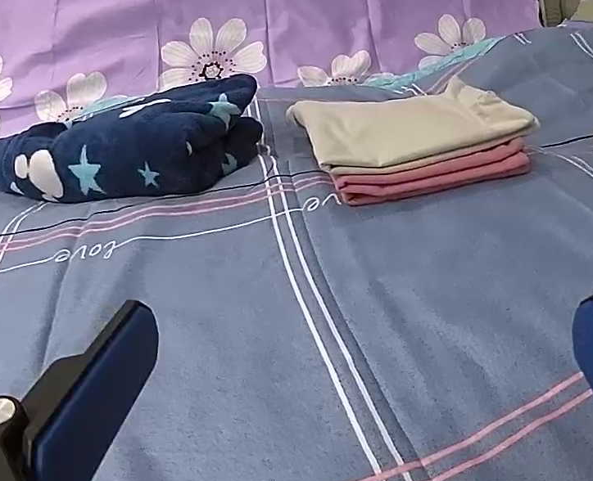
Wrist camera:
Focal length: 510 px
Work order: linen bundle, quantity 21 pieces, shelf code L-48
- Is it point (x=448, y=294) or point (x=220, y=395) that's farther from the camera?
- point (x=448, y=294)
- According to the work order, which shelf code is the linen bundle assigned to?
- L-48
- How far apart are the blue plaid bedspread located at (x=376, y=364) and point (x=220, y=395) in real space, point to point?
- 0.099 meters
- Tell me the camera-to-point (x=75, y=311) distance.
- 0.379 meters
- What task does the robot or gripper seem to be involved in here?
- Folding and stacking laundry
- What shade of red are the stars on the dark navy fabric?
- They're light blue, not red
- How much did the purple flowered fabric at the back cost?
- The photo doesn't show its price, so I can't tell.
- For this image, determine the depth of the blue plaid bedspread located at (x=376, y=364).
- 0.310 meters
